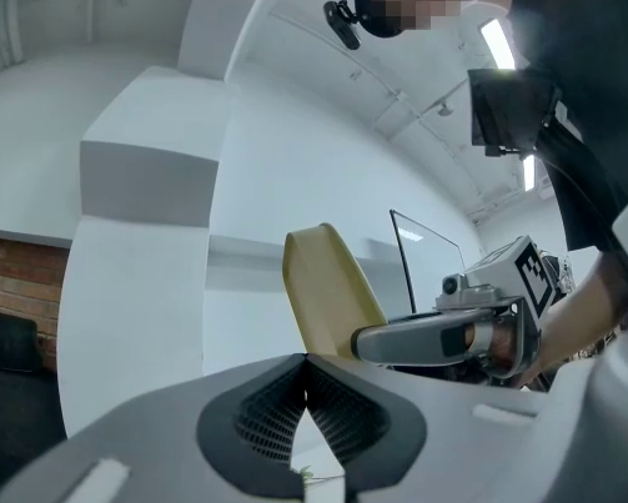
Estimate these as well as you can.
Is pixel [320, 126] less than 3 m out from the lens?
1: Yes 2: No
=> 1
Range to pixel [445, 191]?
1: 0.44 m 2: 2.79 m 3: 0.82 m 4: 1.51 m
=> 2
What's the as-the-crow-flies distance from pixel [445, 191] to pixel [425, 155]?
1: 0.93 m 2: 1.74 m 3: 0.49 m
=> 1
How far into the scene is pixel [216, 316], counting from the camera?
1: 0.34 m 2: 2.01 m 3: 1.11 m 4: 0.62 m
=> 4
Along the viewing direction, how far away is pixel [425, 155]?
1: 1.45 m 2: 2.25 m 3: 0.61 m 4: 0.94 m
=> 2
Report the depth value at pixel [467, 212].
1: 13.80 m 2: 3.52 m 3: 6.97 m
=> 2
